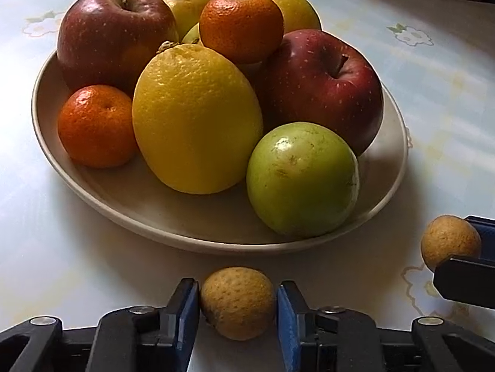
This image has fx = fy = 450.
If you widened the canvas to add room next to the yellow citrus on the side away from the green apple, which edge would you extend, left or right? Left.
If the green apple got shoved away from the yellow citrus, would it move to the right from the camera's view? Yes.
